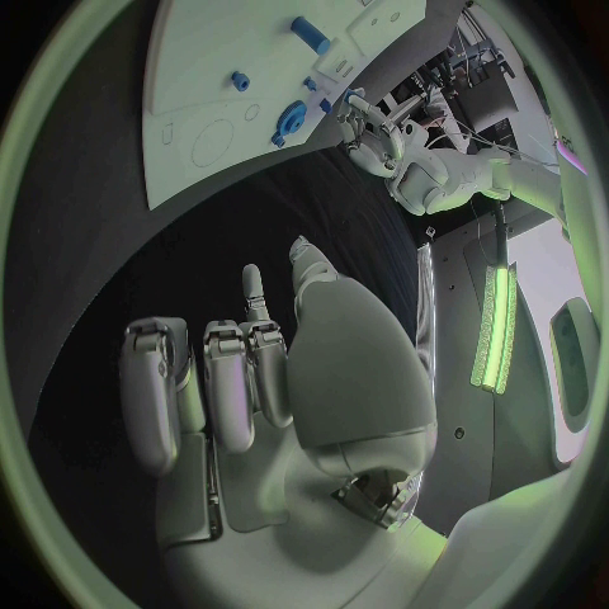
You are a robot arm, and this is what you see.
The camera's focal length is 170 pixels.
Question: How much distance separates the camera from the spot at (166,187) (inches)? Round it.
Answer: Roughly 6 in.

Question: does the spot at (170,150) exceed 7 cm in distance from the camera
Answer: Yes.

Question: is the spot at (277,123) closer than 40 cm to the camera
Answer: Yes.

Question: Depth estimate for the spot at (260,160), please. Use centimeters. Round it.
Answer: Roughly 31 cm.

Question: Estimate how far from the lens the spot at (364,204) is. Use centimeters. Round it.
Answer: Roughly 139 cm.

